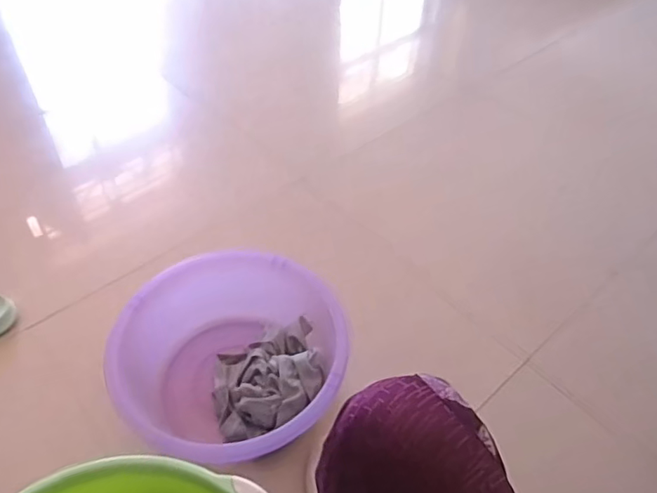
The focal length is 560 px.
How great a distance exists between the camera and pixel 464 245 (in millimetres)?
1109

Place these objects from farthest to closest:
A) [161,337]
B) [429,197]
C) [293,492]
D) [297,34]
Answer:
[297,34], [429,197], [161,337], [293,492]

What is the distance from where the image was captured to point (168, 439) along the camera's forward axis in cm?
69.6

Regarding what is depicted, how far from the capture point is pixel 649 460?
873mm

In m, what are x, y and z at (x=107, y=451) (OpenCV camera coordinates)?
(-0.309, 0.288, 0.781)

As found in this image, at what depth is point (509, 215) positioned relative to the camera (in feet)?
3.652

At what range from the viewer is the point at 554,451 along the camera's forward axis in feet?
3.064

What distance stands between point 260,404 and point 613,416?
572mm

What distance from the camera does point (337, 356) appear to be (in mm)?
788

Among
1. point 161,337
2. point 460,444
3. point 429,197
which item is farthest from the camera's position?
point 429,197

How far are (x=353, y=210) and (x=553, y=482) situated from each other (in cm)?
63.5

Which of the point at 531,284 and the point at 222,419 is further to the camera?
the point at 531,284

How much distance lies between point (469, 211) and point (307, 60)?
6.289 ft

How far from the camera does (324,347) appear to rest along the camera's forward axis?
0.864 meters

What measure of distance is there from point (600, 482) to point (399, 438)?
69.3cm

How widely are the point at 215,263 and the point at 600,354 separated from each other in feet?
2.151

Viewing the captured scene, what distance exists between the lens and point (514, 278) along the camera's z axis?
103.1cm

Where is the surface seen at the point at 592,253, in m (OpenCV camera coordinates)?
(0.461, 0.012, 0.973)

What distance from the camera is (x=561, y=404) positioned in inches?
36.28

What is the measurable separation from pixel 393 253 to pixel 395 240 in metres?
0.035

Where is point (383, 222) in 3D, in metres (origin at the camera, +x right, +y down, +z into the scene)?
(0.117, -0.051, 1.186)

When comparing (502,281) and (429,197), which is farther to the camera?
(429,197)

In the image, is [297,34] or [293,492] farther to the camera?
[297,34]
